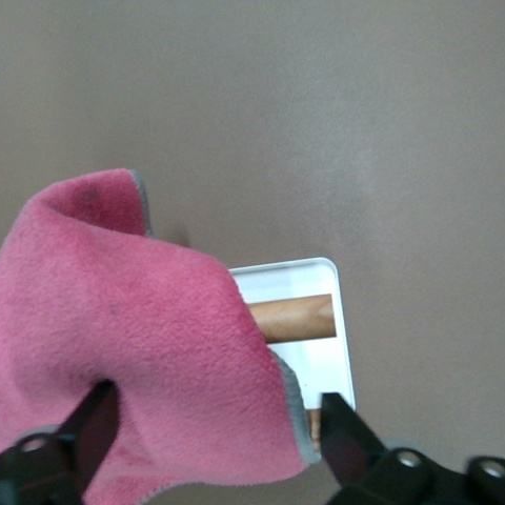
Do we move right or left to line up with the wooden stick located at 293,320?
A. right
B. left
A.
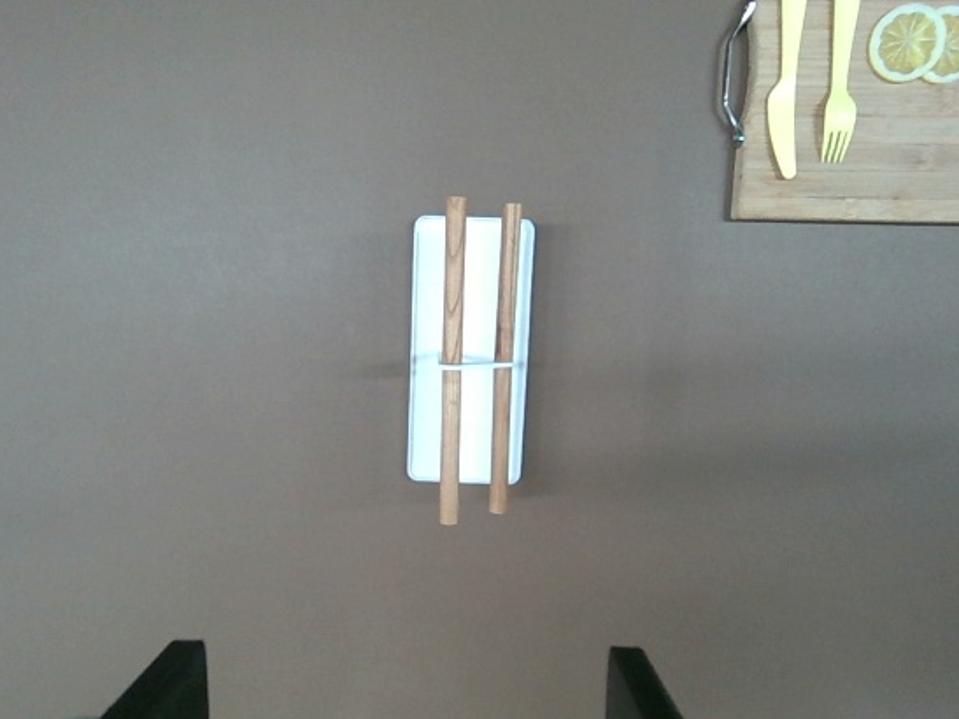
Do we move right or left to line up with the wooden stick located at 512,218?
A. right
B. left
A.
